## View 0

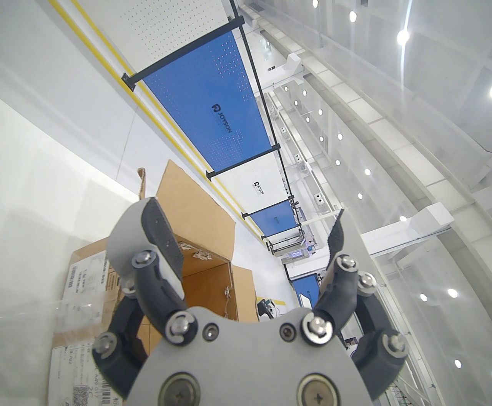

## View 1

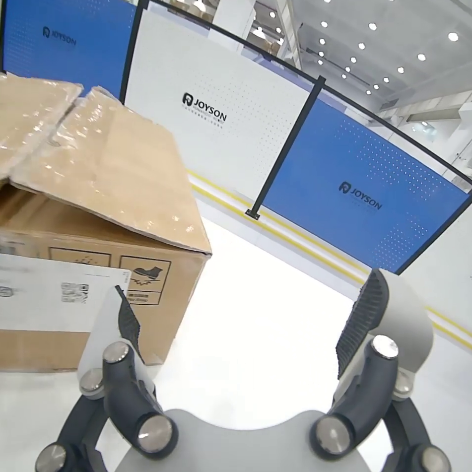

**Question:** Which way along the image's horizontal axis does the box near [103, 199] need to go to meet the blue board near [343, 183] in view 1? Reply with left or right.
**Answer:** right

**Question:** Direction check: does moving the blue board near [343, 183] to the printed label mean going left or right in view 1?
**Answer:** left

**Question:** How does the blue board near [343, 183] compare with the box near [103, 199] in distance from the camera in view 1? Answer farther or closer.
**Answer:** farther

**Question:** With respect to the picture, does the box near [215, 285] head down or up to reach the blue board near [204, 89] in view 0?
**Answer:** up

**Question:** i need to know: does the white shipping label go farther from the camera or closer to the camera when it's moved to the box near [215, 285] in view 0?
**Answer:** farther

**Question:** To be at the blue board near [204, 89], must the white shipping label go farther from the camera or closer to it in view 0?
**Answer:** farther

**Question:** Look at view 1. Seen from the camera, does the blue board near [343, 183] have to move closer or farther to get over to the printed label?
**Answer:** closer

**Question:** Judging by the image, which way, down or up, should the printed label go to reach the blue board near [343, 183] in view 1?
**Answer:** up

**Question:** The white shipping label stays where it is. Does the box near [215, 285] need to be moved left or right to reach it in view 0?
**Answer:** left

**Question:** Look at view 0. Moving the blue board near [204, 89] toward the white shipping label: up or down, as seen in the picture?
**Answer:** down

